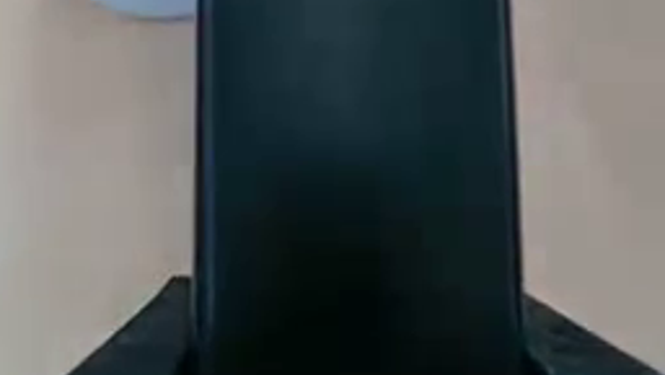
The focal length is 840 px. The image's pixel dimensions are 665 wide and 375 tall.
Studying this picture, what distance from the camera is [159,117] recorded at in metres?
0.233

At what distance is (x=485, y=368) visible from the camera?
0.260ft

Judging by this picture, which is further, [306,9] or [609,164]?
[609,164]

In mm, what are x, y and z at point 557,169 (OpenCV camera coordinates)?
(58, -5, 226)

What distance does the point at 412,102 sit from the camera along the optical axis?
0.083 metres

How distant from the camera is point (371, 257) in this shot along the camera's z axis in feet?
0.263

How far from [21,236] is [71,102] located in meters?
0.045

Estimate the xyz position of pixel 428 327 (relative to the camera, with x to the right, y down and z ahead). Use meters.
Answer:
(0.009, 0.013, 0.079)

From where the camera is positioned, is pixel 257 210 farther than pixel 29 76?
No

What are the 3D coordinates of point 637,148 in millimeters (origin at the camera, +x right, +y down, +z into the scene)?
(80, -10, 231)

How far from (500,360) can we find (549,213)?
14.5cm

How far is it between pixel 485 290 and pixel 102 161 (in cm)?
16.4

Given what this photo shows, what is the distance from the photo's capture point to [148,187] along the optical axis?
220 mm

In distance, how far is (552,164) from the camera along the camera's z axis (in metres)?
0.227

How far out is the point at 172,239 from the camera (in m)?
0.212

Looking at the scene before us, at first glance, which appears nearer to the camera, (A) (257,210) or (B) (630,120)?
(A) (257,210)

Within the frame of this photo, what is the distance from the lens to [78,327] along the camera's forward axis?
0.652ft

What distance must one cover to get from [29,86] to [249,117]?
177 millimetres

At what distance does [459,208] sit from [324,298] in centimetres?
1.6

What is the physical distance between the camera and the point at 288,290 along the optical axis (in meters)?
0.079

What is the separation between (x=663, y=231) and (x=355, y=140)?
0.158 meters
